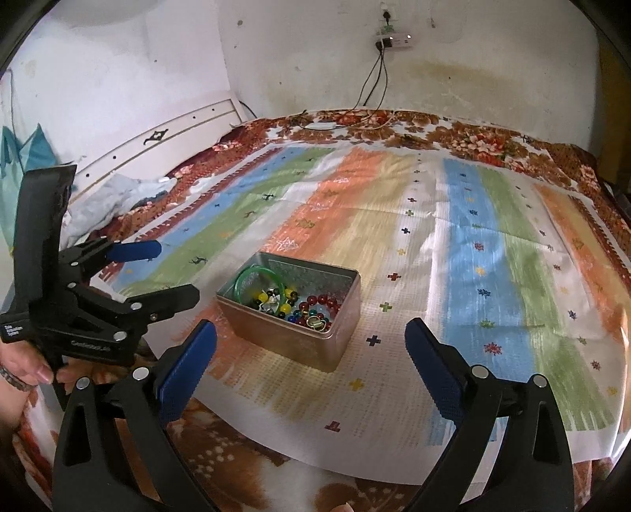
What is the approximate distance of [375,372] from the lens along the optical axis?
22.3 centimetres

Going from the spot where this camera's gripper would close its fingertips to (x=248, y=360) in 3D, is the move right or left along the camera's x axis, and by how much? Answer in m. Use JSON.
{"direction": "left", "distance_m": 0.078}

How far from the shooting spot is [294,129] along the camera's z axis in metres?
1.045

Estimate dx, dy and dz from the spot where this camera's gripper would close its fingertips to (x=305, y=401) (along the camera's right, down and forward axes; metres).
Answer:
(-0.010, 0.105, 0.081)

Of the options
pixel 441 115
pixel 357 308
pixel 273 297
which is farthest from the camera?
pixel 441 115

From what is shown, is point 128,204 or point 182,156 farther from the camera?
point 182,156

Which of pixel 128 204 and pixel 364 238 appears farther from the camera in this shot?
pixel 128 204

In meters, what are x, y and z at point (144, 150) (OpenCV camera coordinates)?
(-0.764, -0.486, 0.811)

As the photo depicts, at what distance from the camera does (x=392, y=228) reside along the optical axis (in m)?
0.422

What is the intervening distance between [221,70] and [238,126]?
0.432 meters

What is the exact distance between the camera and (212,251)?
43.4cm

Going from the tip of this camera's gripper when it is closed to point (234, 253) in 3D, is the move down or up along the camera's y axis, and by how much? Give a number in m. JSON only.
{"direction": "up", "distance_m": 0.045}

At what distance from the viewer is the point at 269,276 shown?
32.2cm

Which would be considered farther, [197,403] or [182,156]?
[182,156]

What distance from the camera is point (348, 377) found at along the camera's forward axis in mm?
225

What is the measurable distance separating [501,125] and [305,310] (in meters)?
1.195

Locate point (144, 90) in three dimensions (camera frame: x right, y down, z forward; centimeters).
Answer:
(-80.2, -79.4, 72.0)

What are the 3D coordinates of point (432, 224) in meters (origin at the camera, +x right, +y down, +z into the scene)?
(0.219, -0.062, 0.411)

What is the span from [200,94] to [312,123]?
26.17 inches

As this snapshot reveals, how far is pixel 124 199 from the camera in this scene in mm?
647

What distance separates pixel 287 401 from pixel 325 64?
4.332 feet

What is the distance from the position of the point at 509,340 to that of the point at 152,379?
1.065 feet

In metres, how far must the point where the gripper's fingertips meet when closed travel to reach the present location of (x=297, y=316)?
0.160

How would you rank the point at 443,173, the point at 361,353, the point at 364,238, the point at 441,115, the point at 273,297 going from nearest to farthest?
the point at 361,353, the point at 273,297, the point at 364,238, the point at 443,173, the point at 441,115

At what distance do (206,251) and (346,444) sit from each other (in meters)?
0.401

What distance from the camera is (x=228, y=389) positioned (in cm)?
22.4

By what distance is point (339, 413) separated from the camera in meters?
0.193
